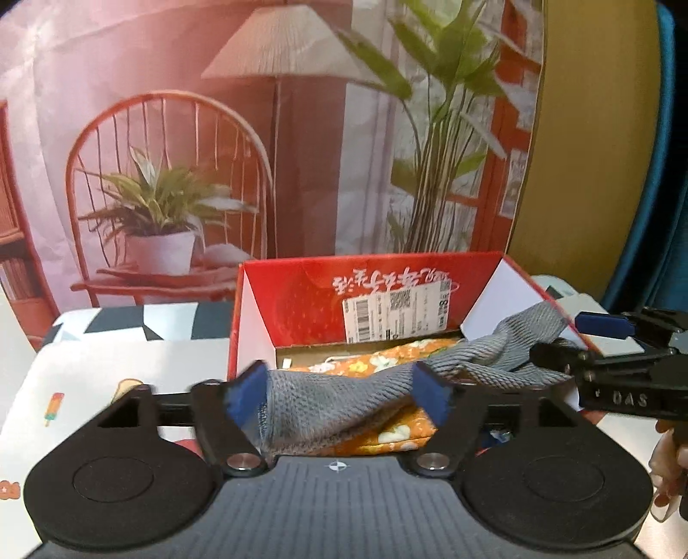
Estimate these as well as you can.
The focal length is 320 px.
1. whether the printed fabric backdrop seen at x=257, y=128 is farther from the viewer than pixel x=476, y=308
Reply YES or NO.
YES
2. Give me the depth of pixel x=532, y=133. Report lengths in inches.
Around 19.5 in.
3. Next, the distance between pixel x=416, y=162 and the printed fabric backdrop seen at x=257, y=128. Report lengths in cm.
Best guess: 27.0 cm.
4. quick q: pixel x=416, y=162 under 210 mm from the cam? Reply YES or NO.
NO
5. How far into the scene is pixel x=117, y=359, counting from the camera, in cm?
That's 33.2 cm.
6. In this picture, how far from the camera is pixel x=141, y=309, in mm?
I'd say 427 mm.
